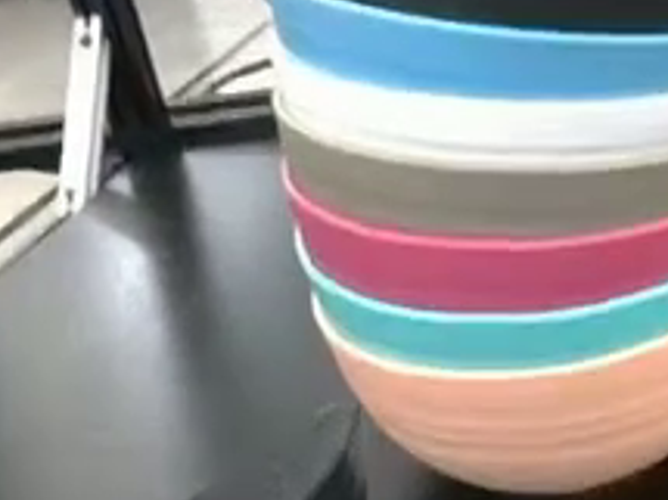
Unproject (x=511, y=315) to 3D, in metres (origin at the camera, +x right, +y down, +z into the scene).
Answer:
(0.046, 0.017, 0.257)

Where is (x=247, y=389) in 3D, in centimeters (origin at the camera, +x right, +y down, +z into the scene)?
(-3.4, 5.8, 42.6)

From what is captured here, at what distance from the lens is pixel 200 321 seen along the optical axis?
0.492 m

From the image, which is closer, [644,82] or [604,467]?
[644,82]

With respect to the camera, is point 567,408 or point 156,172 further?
point 156,172

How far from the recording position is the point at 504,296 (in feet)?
0.836

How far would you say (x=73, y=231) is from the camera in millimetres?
641

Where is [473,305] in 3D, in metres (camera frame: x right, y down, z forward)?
(0.037, 0.014, 0.258)

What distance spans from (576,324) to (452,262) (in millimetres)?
36

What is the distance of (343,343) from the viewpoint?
29.4 centimetres

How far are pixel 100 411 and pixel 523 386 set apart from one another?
228 millimetres

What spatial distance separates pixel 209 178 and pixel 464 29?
1.487ft

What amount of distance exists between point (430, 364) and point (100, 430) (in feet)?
0.648

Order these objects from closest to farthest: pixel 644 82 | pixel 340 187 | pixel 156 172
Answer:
pixel 644 82 < pixel 340 187 < pixel 156 172

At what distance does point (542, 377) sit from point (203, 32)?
353.8 cm

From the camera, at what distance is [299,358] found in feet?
1.435

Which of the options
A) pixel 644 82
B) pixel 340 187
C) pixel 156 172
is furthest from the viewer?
pixel 156 172

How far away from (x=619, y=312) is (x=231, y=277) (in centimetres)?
30.0

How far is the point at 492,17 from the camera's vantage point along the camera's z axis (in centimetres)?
22.6

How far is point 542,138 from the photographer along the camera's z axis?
0.236m

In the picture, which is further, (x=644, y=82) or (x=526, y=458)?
(x=526, y=458)

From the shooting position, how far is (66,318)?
0.526 m

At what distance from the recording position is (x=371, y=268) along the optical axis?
0.269m
